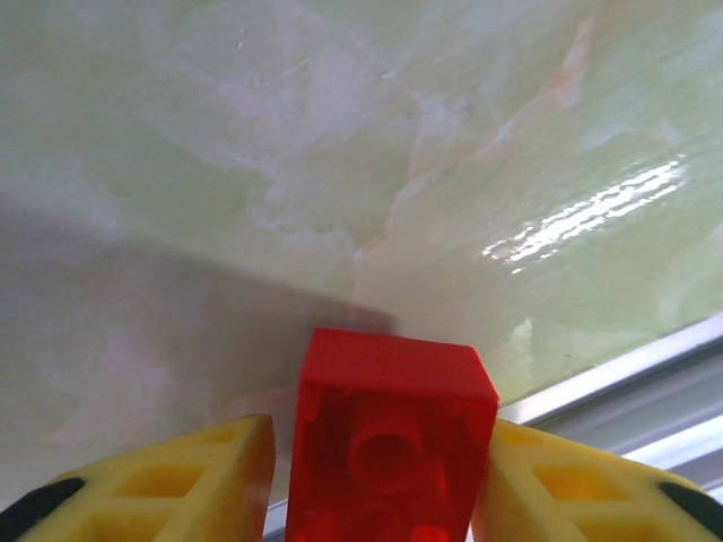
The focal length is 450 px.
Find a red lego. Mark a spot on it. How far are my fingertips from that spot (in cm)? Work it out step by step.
Where the fingertips would meet: at (366, 409), depth ≈ 9.5 cm
Red lego: at (395, 414), depth ≈ 7.2 cm
Forward = object depth - fingertip depth = 7.2 - 9.5 = -2.3 cm
Right of the fingertips ≈ 0.4 cm
Down from the fingertips ≈ -0.6 cm
Total distance = sqrt(forward^2 + right^2 + down^2) = sqrt((-2.3)^2 + 0.4^2 + (-0.6)^2) = 2.4 cm
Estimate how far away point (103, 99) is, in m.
0.08
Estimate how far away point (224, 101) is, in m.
0.08
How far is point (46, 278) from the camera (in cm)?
8.9
